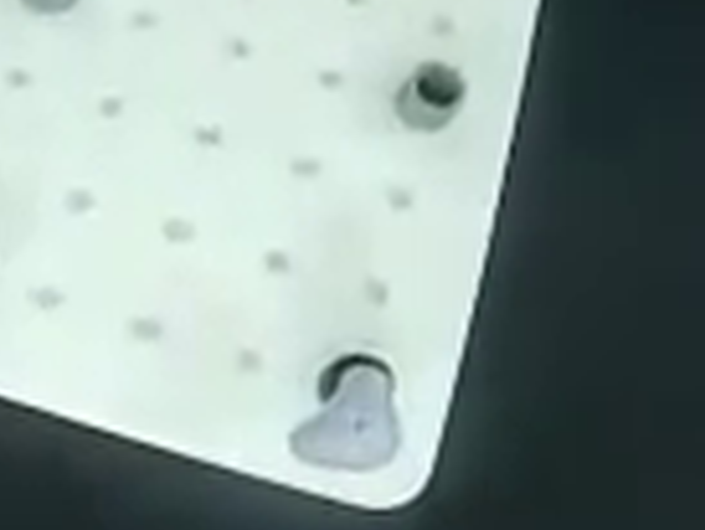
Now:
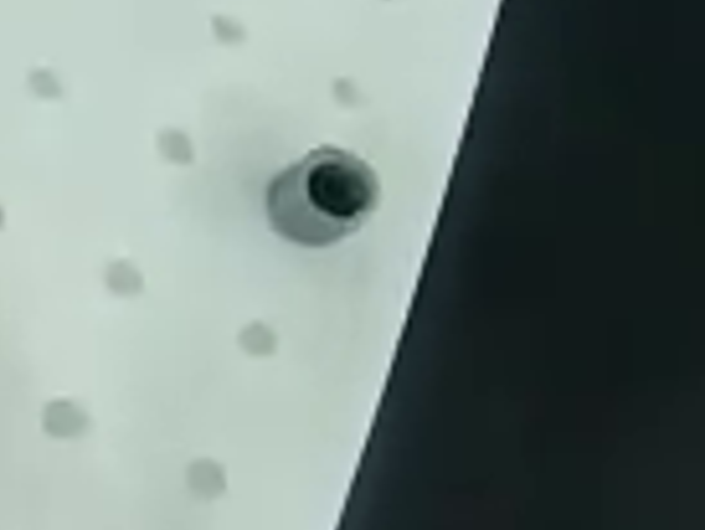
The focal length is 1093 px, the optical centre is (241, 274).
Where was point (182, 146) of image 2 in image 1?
[333, 77]
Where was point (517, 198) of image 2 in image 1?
[583, 85]
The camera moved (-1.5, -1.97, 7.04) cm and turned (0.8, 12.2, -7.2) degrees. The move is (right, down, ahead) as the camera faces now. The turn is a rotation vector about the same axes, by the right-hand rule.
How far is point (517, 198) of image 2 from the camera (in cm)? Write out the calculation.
Match in image 1: (583, 85)
Lens distortion: too large to triangulate
Depth by eye ≈ 17.3 cm
